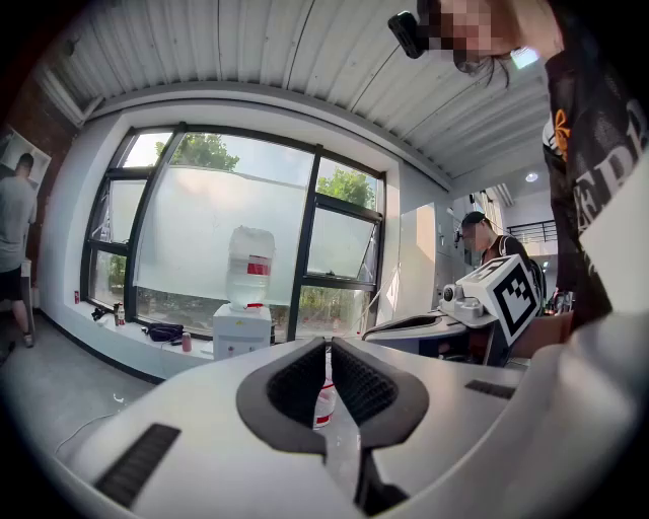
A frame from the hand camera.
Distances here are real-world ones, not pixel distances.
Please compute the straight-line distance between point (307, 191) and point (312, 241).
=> About 53.4 cm.
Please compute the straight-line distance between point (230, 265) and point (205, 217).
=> About 88.4 cm.
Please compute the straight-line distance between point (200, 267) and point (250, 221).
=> About 63.9 cm.
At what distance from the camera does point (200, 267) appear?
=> About 116.4 cm.
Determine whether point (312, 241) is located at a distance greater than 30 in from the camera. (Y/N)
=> Y.
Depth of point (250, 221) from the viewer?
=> About 135.0 cm.
